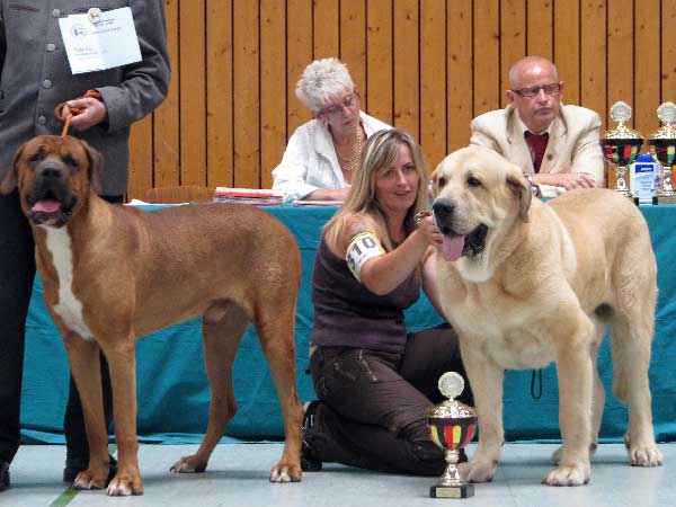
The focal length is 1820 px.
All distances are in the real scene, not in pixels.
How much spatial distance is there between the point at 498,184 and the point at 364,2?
7514mm

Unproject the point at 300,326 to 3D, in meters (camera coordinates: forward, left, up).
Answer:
(7.30, 0.15, -0.29)

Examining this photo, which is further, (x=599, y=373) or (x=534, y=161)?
(x=534, y=161)

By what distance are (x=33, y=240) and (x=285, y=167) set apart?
3298 millimetres

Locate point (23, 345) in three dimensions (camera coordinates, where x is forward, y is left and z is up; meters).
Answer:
(5.83, 1.01, -0.29)

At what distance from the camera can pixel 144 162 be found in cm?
1280

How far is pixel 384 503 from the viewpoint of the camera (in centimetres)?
523

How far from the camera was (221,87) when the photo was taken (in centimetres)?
1270

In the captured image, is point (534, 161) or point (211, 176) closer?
point (534, 161)

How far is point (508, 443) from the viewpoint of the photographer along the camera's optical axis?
7.17 meters

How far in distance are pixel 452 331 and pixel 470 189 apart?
1.37m

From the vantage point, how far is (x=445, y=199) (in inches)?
200

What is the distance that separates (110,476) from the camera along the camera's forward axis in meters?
5.71

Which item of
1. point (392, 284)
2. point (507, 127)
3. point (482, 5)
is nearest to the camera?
point (392, 284)

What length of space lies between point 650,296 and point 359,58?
651cm

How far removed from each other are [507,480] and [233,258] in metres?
1.12

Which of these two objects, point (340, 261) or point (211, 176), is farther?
point (211, 176)

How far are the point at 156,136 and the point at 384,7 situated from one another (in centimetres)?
183

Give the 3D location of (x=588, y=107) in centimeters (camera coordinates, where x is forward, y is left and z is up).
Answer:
(1248, -171, 100)

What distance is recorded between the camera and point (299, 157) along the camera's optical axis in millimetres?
9019

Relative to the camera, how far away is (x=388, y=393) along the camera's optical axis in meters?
6.08

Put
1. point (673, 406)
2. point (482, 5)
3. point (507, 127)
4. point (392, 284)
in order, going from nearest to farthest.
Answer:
point (392, 284)
point (673, 406)
point (507, 127)
point (482, 5)

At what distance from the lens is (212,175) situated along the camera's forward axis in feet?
41.8
